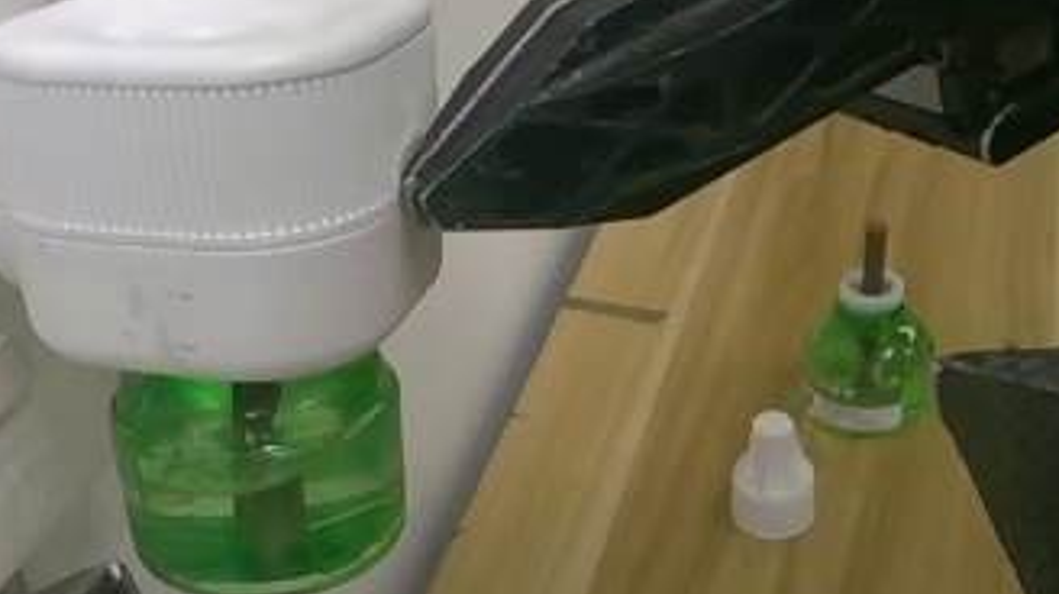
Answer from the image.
If this photo were mirrored by mistake, on which side of the green liquid bottle at column 256, row 476 would the white cap at column 773, row 482 appear, right or left?
Left.
If we want the white cap at column 773, row 482 and the green liquid bottle at column 256, row 476 less likely to touch, which way should the white cap at column 773, row 482 be nudged sideways in the picture, left or right?
Right.
